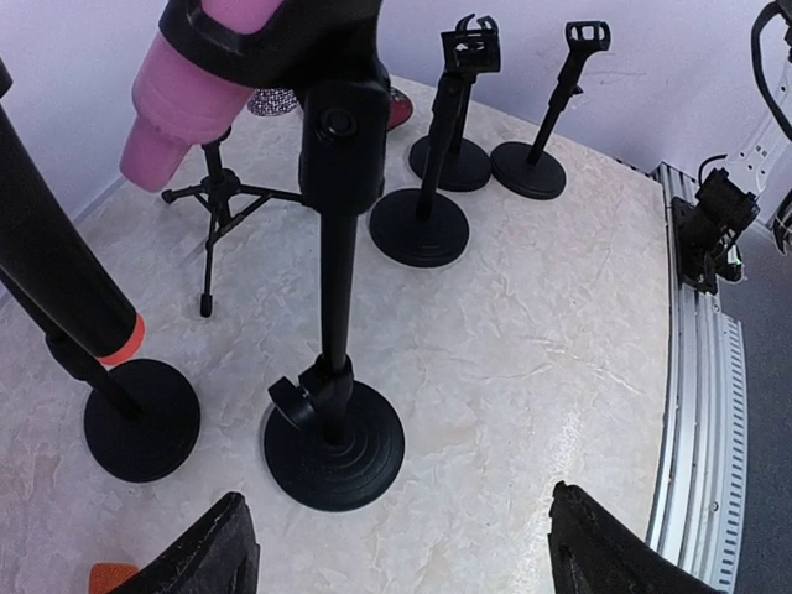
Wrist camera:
(1) If the robot picked up the microphone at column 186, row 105 and set it down at the black round-foot stand at column 141, row 448, would the object move farther from the camera or closer to the camera?
(1) closer
(2) farther
Solution: (2)
(2) Quick check: is the end effector to the right of the black round-foot stand at column 141, row 448?
(1) Yes
(2) No
Solution: (1)
(3) So in this frame, is the microphone off to the left or the right of the gripper?
(1) left
(2) right
Solution: (1)
(4) For the black round-foot stand at column 141, row 448 to reach the microphone, which vertical direction in the image does it need to move?
(1) down
(2) up
Solution: (2)
